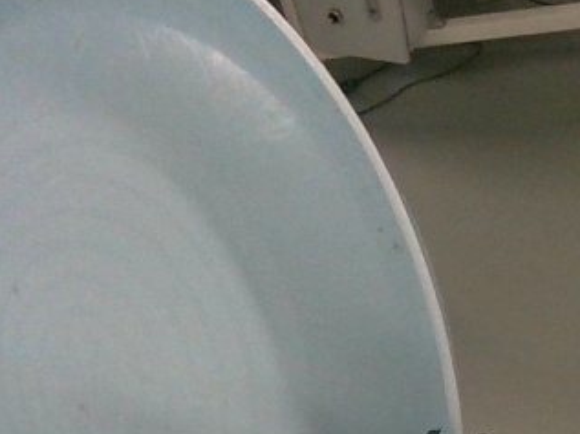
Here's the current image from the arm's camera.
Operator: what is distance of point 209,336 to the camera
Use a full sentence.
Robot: In this image, the depth of point 209,336 is roughly 13.5 cm.
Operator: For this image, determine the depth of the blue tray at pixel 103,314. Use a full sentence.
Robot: The blue tray at pixel 103,314 lies at roughly 15.0 cm from the camera.
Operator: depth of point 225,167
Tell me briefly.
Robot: Measured from the camera, point 225,167 is 12.7 cm away.
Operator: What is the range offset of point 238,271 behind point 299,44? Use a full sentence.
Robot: The difference in camera distance, point 238,271 minus point 299,44, is 3.0 cm.
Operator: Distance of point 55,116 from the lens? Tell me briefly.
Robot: The image puts point 55,116 at a depth of 15.2 cm.
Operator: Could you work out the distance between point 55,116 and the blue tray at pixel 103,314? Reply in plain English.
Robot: Straight-line distance, point 55,116 to the blue tray at pixel 103,314: 4.0 cm.
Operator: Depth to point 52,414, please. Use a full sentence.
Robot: In this image, the depth of point 52,414 is roughly 16.3 cm.
